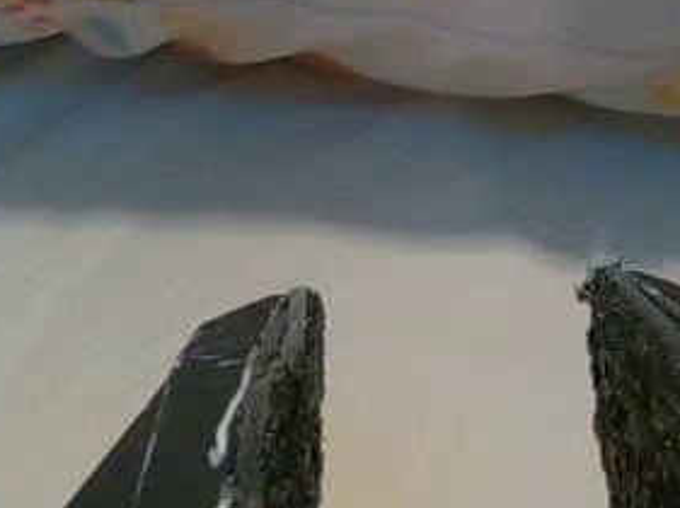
> Which has the lower depth value, pixel <320, 25> or pixel <39, 194>?
pixel <320, 25>
> What depth does the camera see pixel <22, 13> at? (in cm) Roughly is fine.
25 cm
> What's the camera depth reading for pixel <572, 226>? (in cm) Roughly is fine.
24 cm
> I'd like the distance from the camera to pixel <81, 20>. (in cm) Roughly is fine.
25 cm
> Using depth, how far is pixel <320, 25> from pixel <22, 13>? (in cm) Roughly is fine.
8 cm
> Depth of pixel <637, 240> from the viewer? (in cm) Roughly is fine.
23 cm
> What distance separates pixel <482, 100> from the camera? (in cm) Roughly is fine.
26 cm
